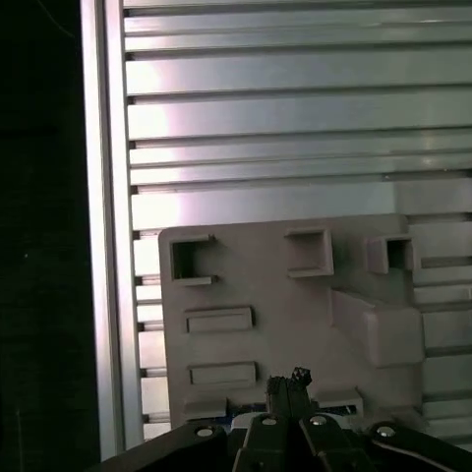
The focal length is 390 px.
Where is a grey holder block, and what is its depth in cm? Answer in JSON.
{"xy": [391, 251], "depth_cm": 33.0}
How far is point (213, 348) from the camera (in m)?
0.330
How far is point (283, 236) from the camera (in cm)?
33.5
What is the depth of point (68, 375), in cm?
111.4
